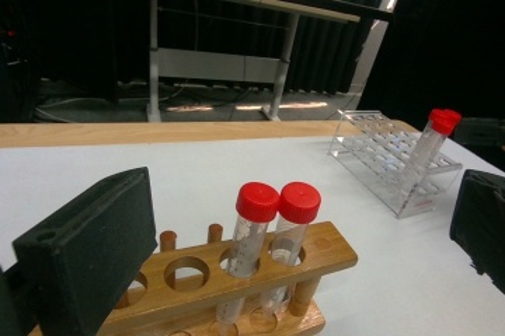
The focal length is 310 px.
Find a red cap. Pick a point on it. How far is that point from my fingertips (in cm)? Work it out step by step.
Where the fingertips would meet: pixel (299, 188), depth ≈ 11.4 cm
Red cap: pixel (299, 198), depth ≈ 15.2 cm
Ahead = object depth − fingertip depth = 15.2 − 11.4 = 3.8 cm
Right of the fingertips ≈ 0.3 cm
Down from the fingertips ≈ 0.7 cm
Distance = √(ahead² + right² + down²) = √(3.8² + 0.3² + 0.7²) = 3.9 cm
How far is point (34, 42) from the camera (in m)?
1.59
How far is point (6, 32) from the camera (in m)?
1.49
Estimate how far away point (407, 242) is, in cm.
34.7
